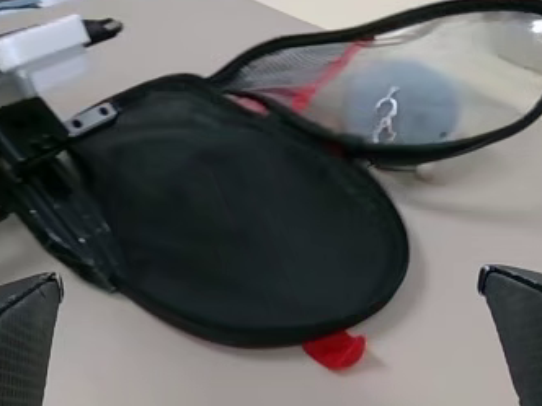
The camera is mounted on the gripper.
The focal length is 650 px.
<question>In three-dimensional space, how far apart are the spot at pixel (102, 119) and the spot at pixel (309, 194)?
[1] 0.283 m
[2] 0.134 m</question>
<answer>2</answer>
<question>What's the distance to the spot at pixel (87, 204) from the camera position?
[1] 0.340 m
[2] 0.704 m</question>
<answer>1</answer>
<question>Give me the range from the camera to the spot at pixel (74, 167).
[1] 0.558 m
[2] 0.357 m</question>
<answer>2</answer>
<question>Distance of the spot at pixel (203, 157) relative to the spot at pixel (74, 167)?
[1] 0.147 m
[2] 0.094 m
[3] 0.230 m
[4] 0.361 m</question>
<answer>2</answer>
<question>The spot at pixel (203, 157) — depth?
[1] 0.051 m
[2] 0.423 m
[3] 0.209 m
[4] 0.103 m</question>
<answer>2</answer>
<question>Kindly provide the distance between the spot at pixel (328, 243) and the spot at pixel (444, 207).
[1] 0.110 m
[2] 0.222 m</question>
<answer>1</answer>
<question>The spot at pixel (444, 207) — depth?
[1] 0.260 m
[2] 0.435 m</question>
<answer>2</answer>
